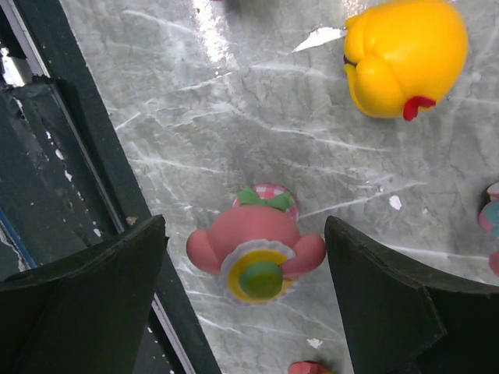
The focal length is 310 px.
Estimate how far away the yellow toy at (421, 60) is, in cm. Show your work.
True size ≈ 3.5 cm
Edges: (345, 60), (465, 60)
Size in pixels = 465 - 345 = 120 px
Depth = focal length · true size / size in pixels = 310 · 3.5 / 120 = 9.0 cm
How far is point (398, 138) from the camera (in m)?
0.144
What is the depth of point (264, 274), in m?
0.115
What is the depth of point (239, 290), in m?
0.119
